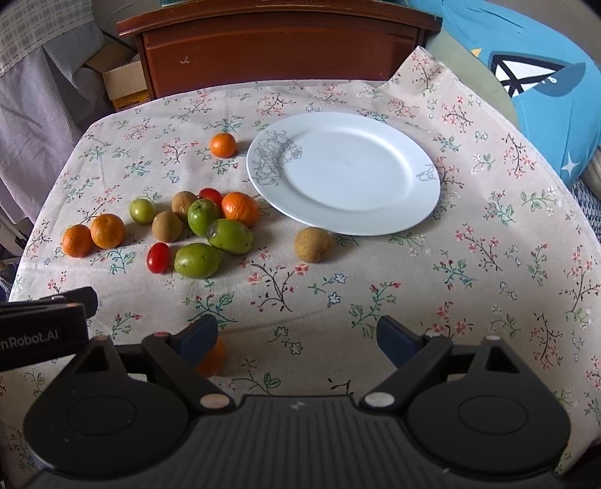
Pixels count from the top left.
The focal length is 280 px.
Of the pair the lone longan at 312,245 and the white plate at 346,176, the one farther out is the white plate.
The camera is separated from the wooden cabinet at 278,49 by 34cm.
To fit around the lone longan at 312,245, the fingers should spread 3cm.
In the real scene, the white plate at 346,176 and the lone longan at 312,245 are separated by 11cm, point to point.
